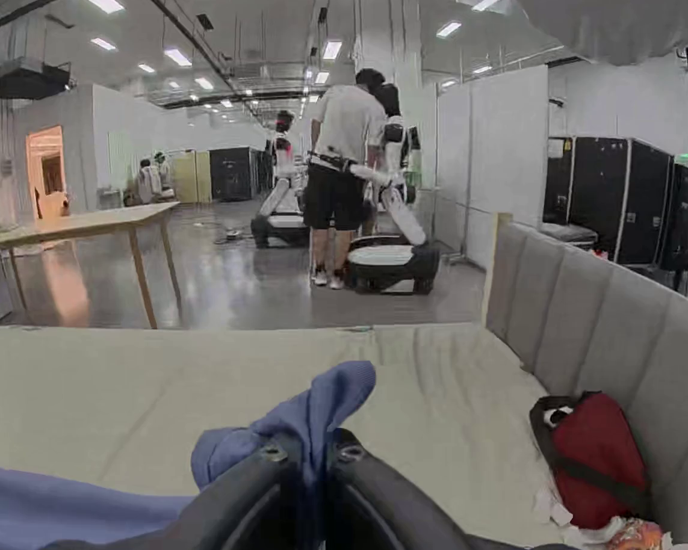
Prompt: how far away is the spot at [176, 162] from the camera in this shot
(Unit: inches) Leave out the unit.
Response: 268.1

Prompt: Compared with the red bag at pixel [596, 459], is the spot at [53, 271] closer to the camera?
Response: nope

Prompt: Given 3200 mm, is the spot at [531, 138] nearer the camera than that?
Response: yep

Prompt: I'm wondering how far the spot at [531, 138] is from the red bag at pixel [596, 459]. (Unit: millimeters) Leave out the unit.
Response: 2423

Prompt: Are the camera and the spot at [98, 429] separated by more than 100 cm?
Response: nope

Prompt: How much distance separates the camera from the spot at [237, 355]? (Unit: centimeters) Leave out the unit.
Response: 91.6

